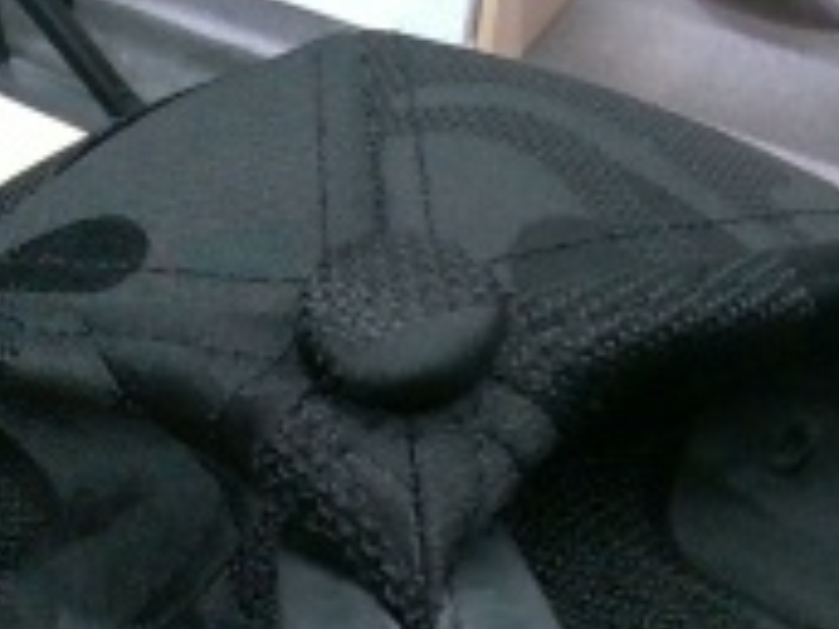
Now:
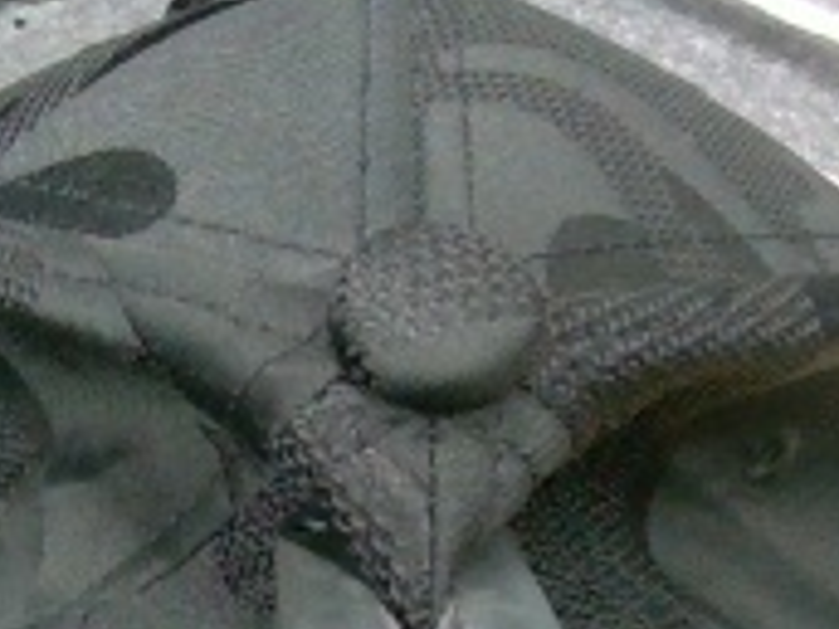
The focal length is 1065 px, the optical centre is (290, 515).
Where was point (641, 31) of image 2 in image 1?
hidden
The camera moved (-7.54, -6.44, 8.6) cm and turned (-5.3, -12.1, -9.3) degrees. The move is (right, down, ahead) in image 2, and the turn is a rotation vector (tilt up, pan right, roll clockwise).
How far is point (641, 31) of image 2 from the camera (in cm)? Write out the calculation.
Match in image 1: hidden, so can't triangulate
Depth by eye ≈ 141.9 cm
